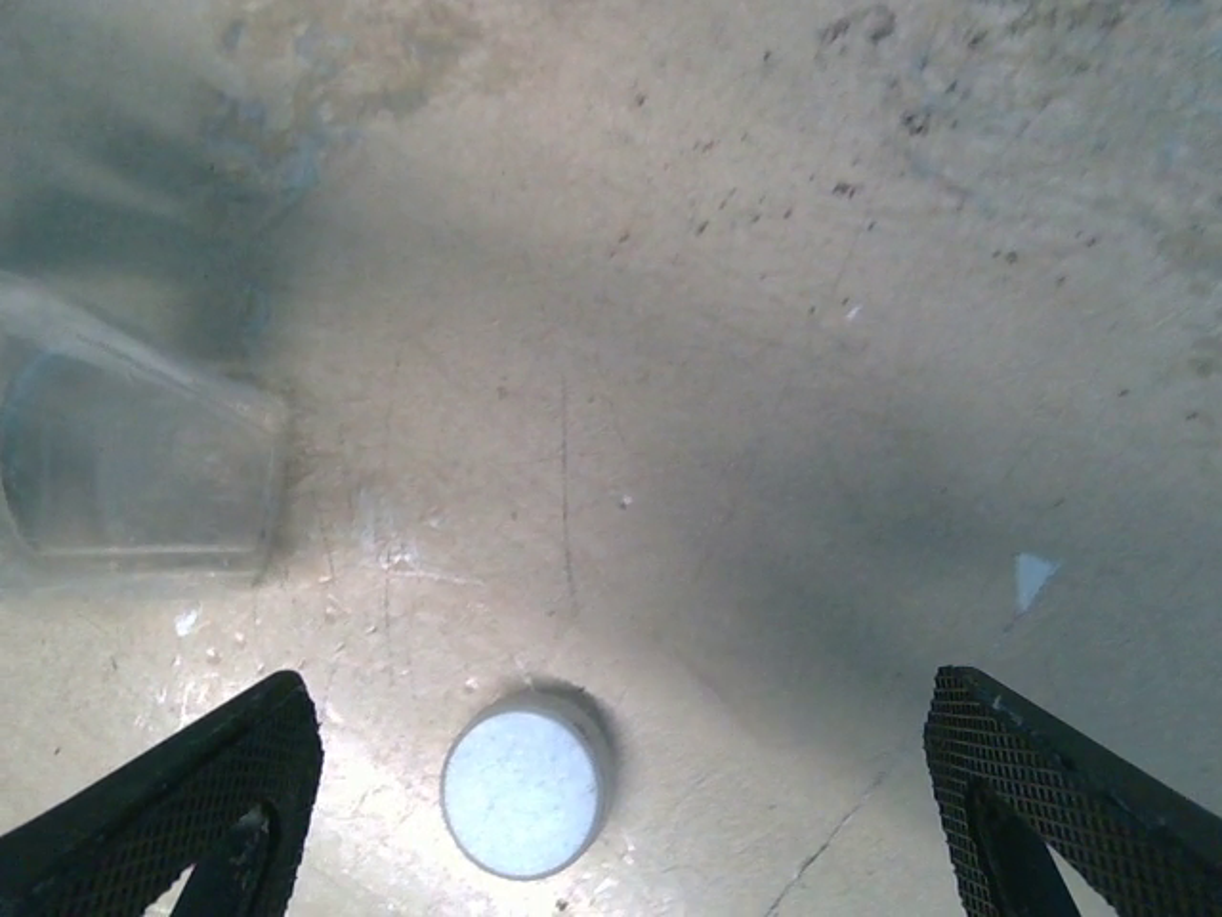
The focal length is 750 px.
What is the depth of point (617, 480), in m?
0.192
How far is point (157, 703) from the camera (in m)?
0.198
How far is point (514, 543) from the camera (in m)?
0.193
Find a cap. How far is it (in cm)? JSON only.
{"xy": [526, 784], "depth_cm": 17.4}
